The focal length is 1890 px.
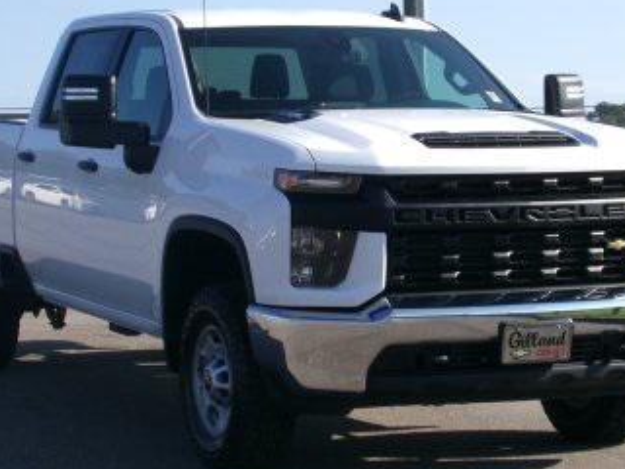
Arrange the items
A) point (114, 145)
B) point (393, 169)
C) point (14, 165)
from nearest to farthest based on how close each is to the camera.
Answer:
point (393, 169) < point (114, 145) < point (14, 165)

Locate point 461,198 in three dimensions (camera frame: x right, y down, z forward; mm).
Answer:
(624, -151, 7892)

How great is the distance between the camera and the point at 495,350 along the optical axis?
787 cm

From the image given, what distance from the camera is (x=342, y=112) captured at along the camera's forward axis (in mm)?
8947

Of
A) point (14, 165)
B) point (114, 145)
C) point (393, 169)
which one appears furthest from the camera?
point (14, 165)

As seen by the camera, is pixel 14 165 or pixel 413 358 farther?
pixel 14 165

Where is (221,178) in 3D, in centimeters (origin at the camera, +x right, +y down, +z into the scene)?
(-40, -24, 833)

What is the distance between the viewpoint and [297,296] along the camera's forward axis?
7848mm

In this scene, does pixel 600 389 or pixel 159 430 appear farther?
pixel 159 430

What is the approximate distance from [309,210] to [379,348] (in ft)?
2.09

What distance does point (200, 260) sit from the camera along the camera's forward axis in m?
8.85

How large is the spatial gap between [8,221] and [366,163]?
399 cm

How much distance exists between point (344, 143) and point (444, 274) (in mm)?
692

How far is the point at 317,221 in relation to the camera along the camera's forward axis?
7761 millimetres

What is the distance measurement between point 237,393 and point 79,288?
7.41 ft

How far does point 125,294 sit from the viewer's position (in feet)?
31.2

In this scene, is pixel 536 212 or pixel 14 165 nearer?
pixel 536 212

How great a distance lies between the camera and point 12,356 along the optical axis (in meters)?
12.1

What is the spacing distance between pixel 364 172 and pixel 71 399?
370 centimetres

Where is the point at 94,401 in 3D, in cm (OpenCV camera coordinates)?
(-124, 95, 1079)

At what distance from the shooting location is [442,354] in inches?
308

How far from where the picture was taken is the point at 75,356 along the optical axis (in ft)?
41.9

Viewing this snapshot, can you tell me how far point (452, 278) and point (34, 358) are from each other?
5464mm
